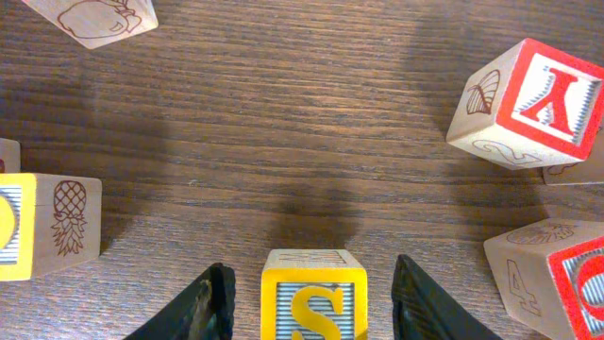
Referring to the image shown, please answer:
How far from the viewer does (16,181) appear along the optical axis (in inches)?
3.45

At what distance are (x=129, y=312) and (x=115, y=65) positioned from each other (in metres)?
0.10

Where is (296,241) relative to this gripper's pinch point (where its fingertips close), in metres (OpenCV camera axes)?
(-0.001, -0.007, 0.022)

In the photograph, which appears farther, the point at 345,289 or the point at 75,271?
the point at 75,271

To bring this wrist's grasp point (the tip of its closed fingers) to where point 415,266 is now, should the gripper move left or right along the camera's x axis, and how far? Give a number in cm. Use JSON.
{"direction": "right", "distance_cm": 3.4}

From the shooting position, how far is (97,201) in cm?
11.5

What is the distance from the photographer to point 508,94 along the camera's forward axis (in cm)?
9.3

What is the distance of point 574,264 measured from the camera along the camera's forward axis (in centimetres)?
8.8

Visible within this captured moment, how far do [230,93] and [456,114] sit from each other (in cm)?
9.0

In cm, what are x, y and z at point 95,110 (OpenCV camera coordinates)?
(-8.2, -2.4, 12.1)

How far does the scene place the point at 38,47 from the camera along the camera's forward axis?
123mm

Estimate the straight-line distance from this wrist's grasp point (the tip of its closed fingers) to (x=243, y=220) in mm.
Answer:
35

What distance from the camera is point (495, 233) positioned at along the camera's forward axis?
11.9cm

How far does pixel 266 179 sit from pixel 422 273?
6.4cm

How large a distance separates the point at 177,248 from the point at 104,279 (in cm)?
3.0

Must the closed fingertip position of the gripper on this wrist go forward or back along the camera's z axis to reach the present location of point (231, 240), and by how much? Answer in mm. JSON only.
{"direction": "forward", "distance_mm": 22}

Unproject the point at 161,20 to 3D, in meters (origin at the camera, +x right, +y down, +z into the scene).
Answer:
(-0.058, -0.062, 0.126)

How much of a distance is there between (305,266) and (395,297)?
1.25 inches

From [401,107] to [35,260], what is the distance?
0.438ft

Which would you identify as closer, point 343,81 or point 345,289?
point 345,289

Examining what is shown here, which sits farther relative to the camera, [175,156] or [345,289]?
[175,156]

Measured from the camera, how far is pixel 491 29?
0.13 meters

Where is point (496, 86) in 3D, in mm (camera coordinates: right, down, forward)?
(64, -28, 99)

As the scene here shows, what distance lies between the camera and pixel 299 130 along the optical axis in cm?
12.2

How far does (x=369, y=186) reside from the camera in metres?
0.12
